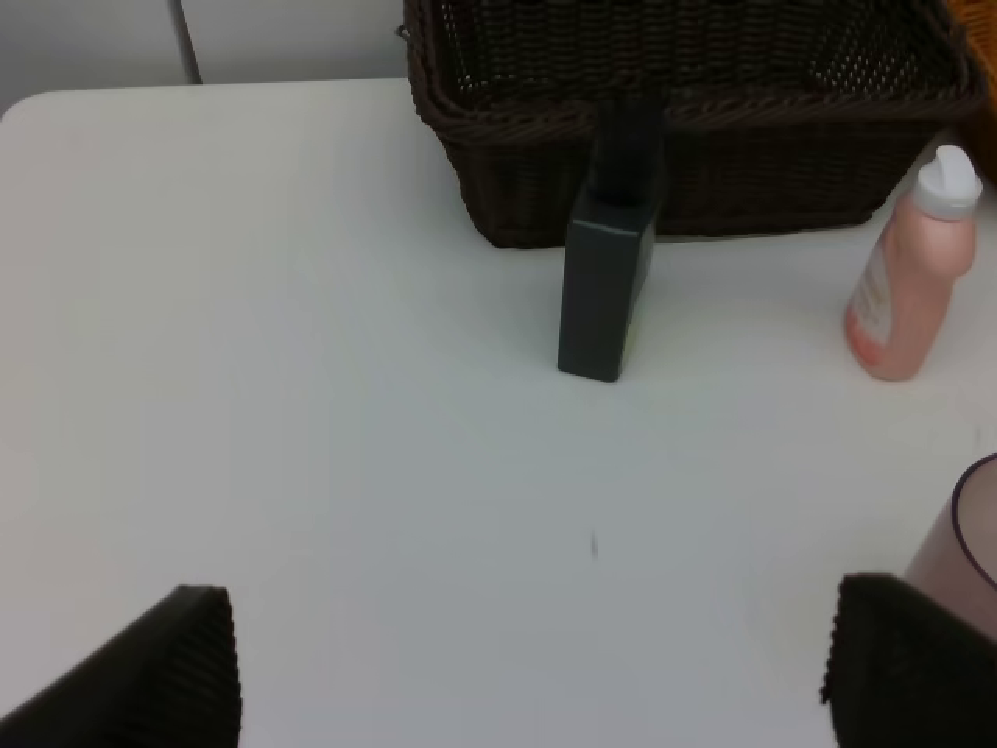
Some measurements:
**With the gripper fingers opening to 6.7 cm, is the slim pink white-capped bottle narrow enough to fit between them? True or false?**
true

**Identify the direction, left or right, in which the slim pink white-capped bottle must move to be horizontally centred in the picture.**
left

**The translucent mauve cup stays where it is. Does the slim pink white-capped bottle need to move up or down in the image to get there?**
down

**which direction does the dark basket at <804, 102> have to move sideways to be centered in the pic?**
left

